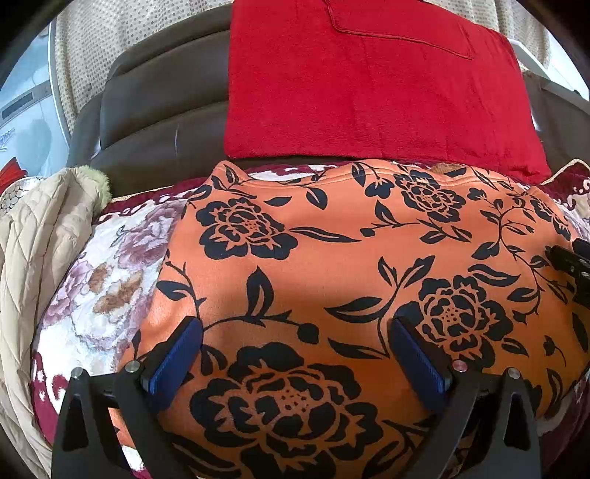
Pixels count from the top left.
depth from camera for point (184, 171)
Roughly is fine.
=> 371 millimeters
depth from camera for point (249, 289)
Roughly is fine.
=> 121 millimeters
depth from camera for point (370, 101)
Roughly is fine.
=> 329 millimeters
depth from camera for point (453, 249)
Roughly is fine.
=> 137 millimeters
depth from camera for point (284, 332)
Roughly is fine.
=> 108 millimeters
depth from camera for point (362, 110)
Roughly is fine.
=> 334 millimeters
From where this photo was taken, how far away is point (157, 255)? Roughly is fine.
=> 203 millimeters
